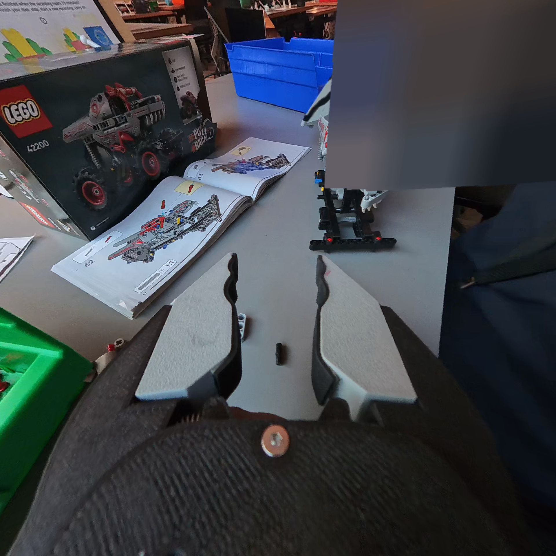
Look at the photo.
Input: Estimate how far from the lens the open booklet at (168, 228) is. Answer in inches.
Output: 10.7 inches
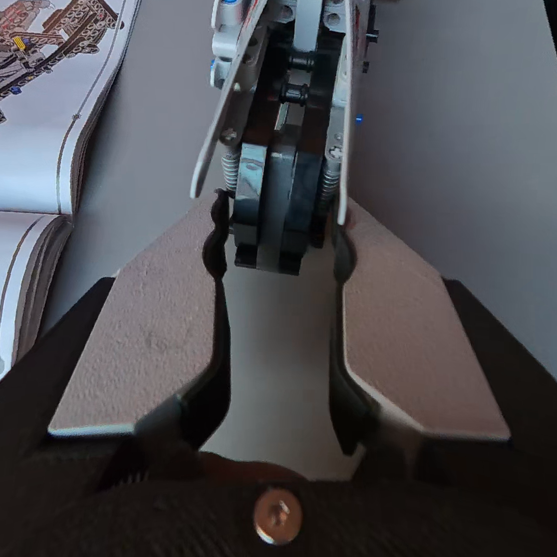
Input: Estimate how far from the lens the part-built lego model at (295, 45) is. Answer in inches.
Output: 5.0 inches
